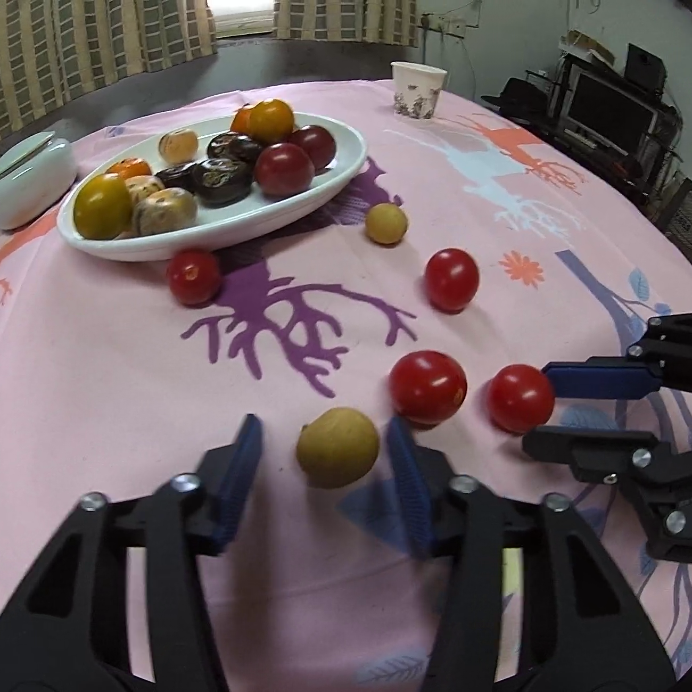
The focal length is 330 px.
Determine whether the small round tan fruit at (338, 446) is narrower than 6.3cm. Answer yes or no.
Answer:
yes
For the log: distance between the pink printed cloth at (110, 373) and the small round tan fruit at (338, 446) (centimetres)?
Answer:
Roughly 11.7cm in a straight line.
